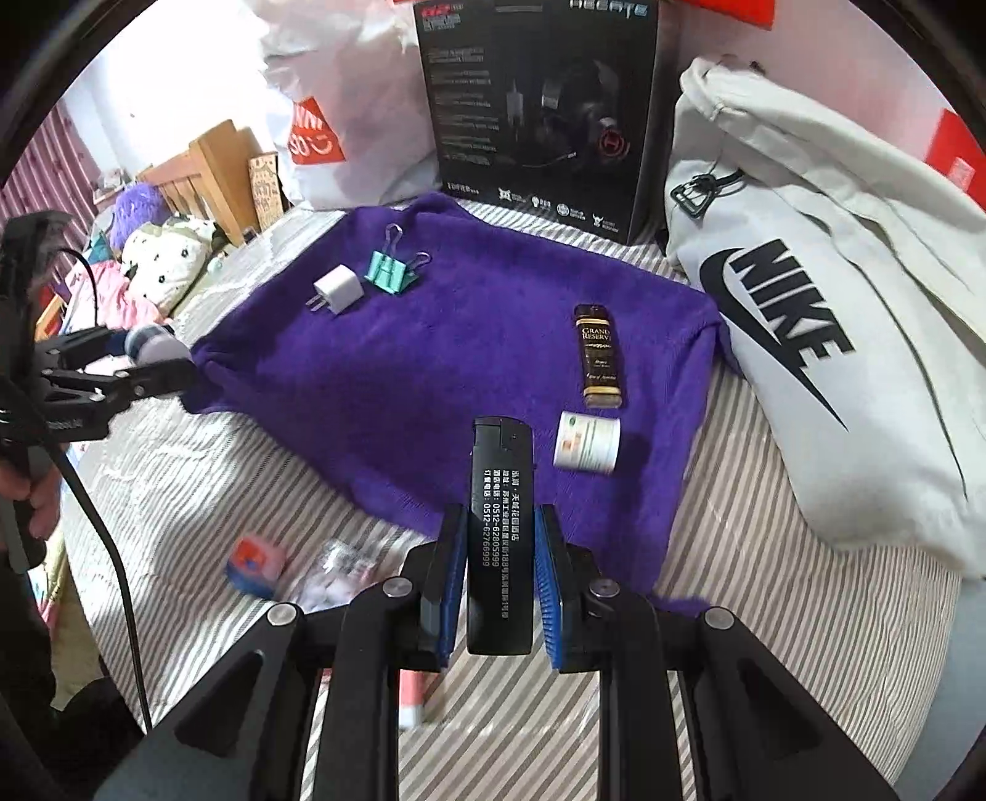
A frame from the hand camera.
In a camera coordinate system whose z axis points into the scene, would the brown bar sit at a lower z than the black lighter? no
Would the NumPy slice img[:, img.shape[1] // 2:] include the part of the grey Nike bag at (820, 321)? yes
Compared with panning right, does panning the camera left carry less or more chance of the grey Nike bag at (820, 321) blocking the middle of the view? less
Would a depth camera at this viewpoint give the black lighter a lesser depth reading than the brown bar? yes
